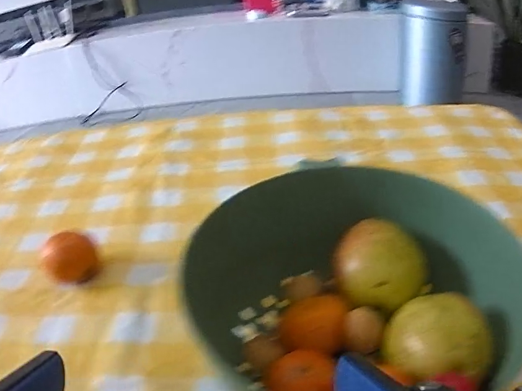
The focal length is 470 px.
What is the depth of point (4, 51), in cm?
181.0
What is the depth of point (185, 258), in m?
0.25
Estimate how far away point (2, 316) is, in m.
0.35
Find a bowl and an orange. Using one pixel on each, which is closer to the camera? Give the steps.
Bowl: at (281, 228), depth ≈ 31.3 cm
Orange: at (312, 323), depth ≈ 26.2 cm
Compare the depths: 26.2 < 31.3
Closer to the camera: orange
